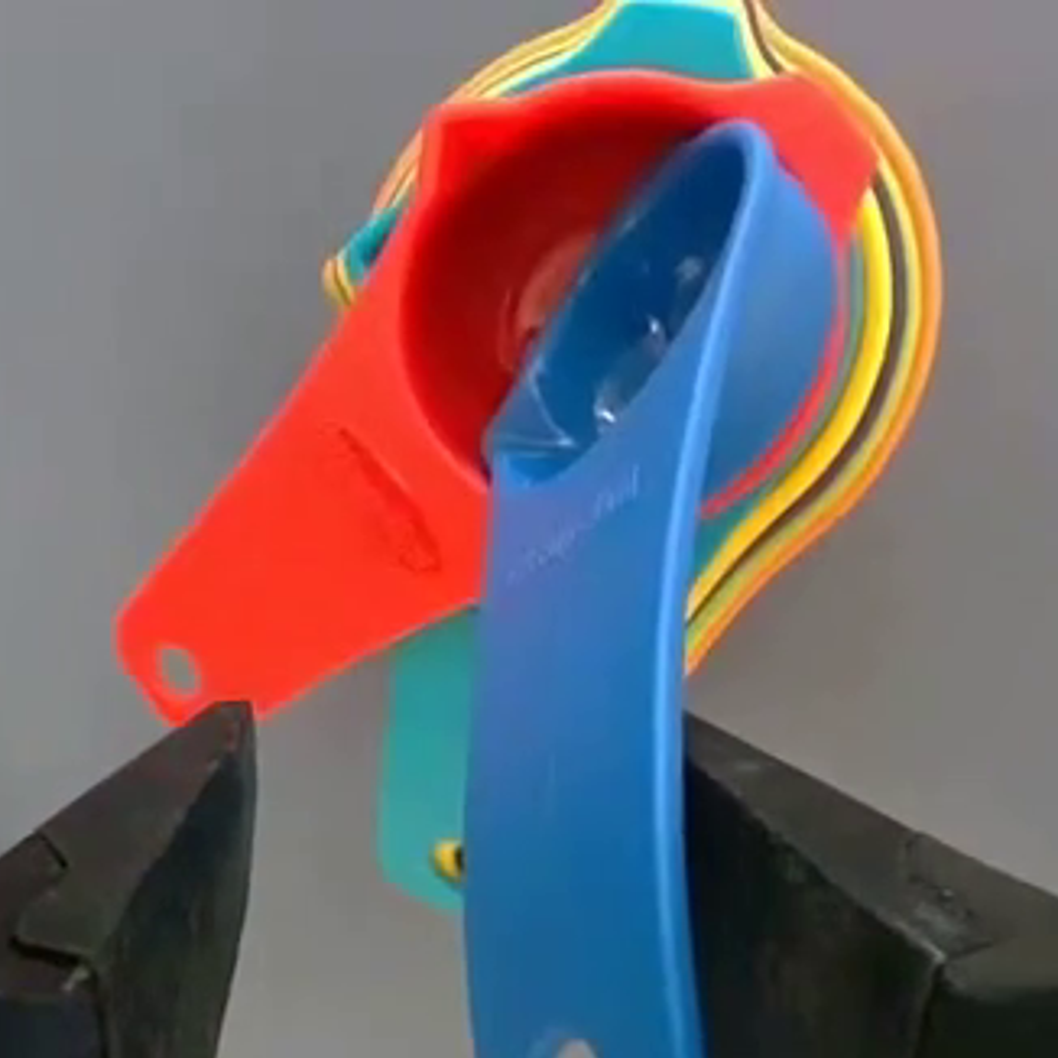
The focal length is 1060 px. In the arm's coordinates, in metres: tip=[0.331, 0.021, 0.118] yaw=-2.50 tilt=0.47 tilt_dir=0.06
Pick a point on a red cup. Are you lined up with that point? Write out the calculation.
Red cup: at (404, 488)
Going straight down, the gripper lands at: (475, 768)
Gap right in the image: about -0.025 m
Gap up in the image: about 0.028 m
Image right, in the arm's axes = (cos(yaw), sin(yaw)) = (cos(-2.50), sin(-2.50)) = (-0.801, -0.598)
Image up, in the arm's axes = (-sin(yaw), cos(yaw)) = (0.598, -0.801)
Move = gap right * image right + gap up * image up = -0.025 * (-0.801, -0.598) + 0.028 * (0.598, -0.801) = (0.037, -0.007) m
New position = tip + move = (0.331, 0.021) + (0.037, -0.007) = (0.368, 0.014) m
Distance to move = sqrt(0.037^2 + (-0.007)^2) = 0.038 m
Lined up (within 0.02 m)? 0.038 >= 0.02, so no
